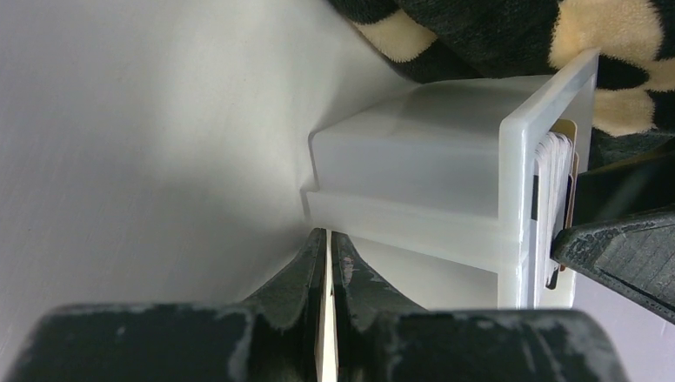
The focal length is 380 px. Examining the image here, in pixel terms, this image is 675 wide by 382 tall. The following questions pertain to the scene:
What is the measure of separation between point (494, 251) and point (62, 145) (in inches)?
4.39

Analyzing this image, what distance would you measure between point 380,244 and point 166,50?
0.303ft

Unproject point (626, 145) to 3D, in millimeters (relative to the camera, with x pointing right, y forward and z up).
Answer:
(182, 236, 29)

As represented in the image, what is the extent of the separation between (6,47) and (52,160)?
0.93 inches

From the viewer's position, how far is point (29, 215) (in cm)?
7.9

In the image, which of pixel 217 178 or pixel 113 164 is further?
pixel 217 178

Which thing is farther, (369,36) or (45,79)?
(369,36)

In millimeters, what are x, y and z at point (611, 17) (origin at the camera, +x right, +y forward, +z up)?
(101, 138, 64)

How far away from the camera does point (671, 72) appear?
6.41 inches

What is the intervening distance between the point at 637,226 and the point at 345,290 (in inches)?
4.14

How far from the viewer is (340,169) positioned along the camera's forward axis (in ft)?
0.445

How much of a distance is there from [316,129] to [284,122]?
17mm

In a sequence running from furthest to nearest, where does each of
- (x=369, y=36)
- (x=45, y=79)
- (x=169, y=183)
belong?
(x=369, y=36) → (x=169, y=183) → (x=45, y=79)

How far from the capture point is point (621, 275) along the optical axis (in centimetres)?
12.7

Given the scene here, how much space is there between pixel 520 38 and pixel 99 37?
13.5cm

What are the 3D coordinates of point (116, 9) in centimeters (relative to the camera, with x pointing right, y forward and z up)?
(-5.3, 8.8, 4.3)

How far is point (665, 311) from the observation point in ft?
0.407

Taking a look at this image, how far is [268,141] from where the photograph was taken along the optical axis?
129mm

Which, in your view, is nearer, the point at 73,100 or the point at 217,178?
the point at 73,100

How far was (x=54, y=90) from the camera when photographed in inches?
3.16

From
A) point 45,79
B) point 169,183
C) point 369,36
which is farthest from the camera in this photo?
point 369,36

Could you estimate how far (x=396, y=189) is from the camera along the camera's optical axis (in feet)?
0.407

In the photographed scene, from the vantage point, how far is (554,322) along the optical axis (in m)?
0.032
